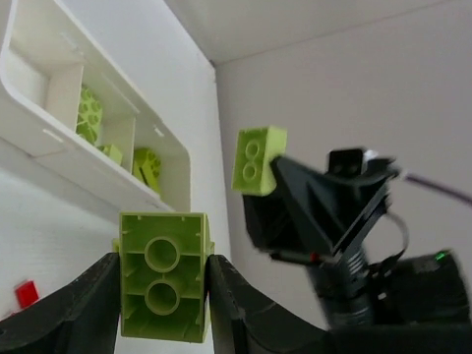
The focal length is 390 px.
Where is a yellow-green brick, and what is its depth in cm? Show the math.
Position in the image: (162, 276)
Edge pixels: (160, 340), (167, 213)
Apparent size = sqrt((167 - 160)**2 + (340 - 213)**2) = 127 px
Actual size ~ 4.6 cm
Distance from the camera = focal length * actual size / apparent size = 390 * 4.6 / 127 = 14.1 cm
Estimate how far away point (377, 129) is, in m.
0.748
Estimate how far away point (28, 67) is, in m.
0.315
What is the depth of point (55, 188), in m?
0.337
